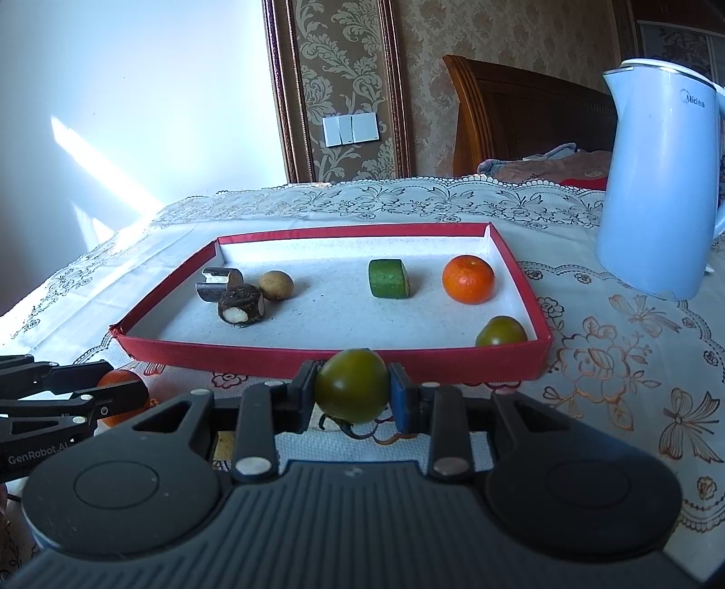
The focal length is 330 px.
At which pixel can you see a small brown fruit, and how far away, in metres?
(275,286), 0.294 metres

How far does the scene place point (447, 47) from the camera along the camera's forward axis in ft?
3.273

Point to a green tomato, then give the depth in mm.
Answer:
[501,332], 190 mm

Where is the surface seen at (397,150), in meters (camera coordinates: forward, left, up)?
(1.041, -0.150, 0.447)

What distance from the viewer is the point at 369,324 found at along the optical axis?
0.856 ft

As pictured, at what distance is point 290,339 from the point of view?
0.257 metres

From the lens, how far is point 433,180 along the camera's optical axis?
23.29 inches

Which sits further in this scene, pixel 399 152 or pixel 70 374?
pixel 399 152

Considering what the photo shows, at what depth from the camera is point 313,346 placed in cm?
24.7

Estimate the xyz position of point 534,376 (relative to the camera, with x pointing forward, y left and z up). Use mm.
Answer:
(187, -116, -57)

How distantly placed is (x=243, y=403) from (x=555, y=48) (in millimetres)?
2046

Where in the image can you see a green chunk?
[389,279]

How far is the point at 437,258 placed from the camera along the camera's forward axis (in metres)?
0.335

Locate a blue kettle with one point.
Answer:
(657, 181)

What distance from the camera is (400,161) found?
1.064m

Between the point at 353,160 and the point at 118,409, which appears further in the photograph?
the point at 353,160

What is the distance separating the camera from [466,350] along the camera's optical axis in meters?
0.178

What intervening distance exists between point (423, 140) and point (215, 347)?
1127 millimetres

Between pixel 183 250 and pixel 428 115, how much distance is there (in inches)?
38.97

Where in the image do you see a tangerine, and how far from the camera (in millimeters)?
[468, 279], 254 millimeters

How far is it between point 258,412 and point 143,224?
0.754m

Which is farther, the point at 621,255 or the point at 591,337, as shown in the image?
the point at 621,255
